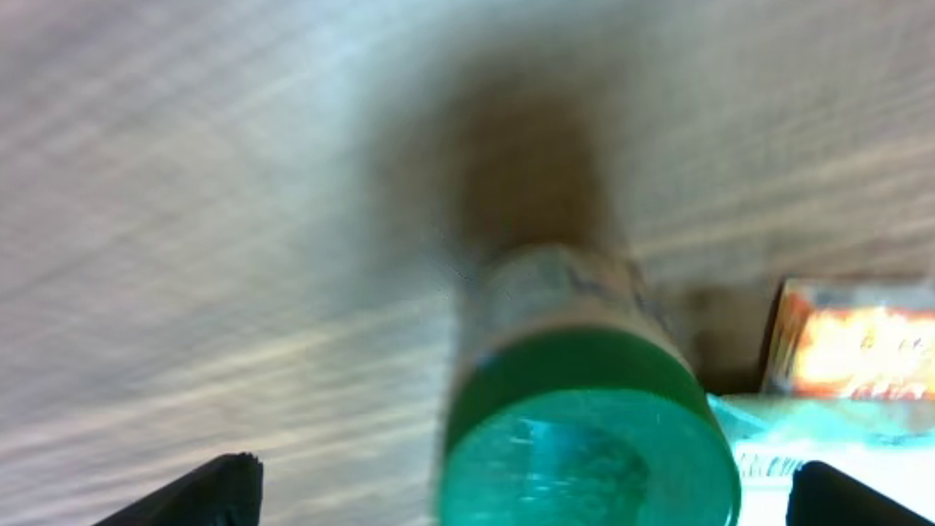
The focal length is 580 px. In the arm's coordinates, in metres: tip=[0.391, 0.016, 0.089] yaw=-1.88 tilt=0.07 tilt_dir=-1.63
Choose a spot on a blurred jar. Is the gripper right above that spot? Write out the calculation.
Blurred jar: at (576, 466)
Spot straight below the gripper: (524, 454)
Error right in the picture: about 0.009 m
Error up in the picture: about -0.002 m
Picture right, in the arm's axes = (cos(yaw), sin(yaw)) = (cos(-1.88), sin(-1.88)) = (-0.304, -0.953)
Picture up, in the arm's axes = (-sin(yaw), cos(yaw)) = (0.953, -0.304)
Move = error right * picture right + error up * picture up = 0.009 * (-0.304, -0.953) + (-0.002) * (0.953, -0.304) = (-0.005, -0.008) m
Goal = tip + move = (0.391, 0.016) + (-0.005, -0.008) = (0.386, 0.008) m
Length of the move = sqrt((-0.005)^2 + (-0.008)^2) = 0.009 m
Lined up (within 0.02 m)? 0.009 < 0.02, so yes
